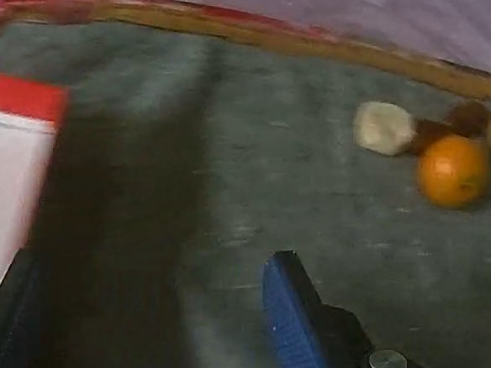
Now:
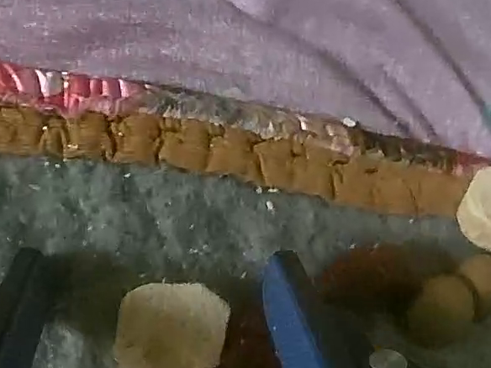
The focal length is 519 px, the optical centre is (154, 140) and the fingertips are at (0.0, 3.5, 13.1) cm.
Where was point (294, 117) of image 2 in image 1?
[414, 51]
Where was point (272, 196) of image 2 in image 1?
[412, 81]
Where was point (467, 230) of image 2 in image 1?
out of view
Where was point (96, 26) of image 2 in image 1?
[310, 7]
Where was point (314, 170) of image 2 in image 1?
[428, 73]
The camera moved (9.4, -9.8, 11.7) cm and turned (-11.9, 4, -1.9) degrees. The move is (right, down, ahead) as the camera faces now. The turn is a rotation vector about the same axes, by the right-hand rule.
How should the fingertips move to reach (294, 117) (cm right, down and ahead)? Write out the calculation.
Match in image 1: (414, 51)
Lens distortion: too large to triangulate
Depth by eye ≈ 15.3 cm
Right of the camera ≈ 4.3 cm
Down from the camera ≈ -0.7 cm
From the fingertips = (right, down, depth) - fingertips = (4.3, -0.7, 15.3) - (0.0, 3.5, 13.1) = (4.3, -4.2, 2.2) cm
Is that point where the fingertips would close? no
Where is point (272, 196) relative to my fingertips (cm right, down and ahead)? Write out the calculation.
Match in image 1: (412, 81)
Lens distortion: large, but it has little effect on this depth
Without the rotation = (412, 81) rotated by (11.9, -4, 1.9) degrees = (382, -20)
Shift in y = -20 - 196 = -216 px
Pixels from centre = -20 - 140 = -160 px
Depth = (focal length · move down - pixels from centre · move ahead) / shift = (519 · (-9.8) - (-160) · 11.7) / (-216) = (-5086.2 - (-1872)) / (-216) = -3214.2 / (-216) = 14.9 cm
Right of the camera = (x - centre x) · depth / focal length = (272 - 154) · 14.9 / 519 = 3.4 cm
Down from the camera = (y - centre y) · depth / focal length = (196 - 140) · 14.9 / 519 = 1.6 cm
From the fingertips = (right, down, depth) - fingertips = (3.4, 1.6, 14.9) - (0.0, 3.5, 13.1) = (3.4, -1.9, 1.8) cm
Is that point where the fingertips would close? no
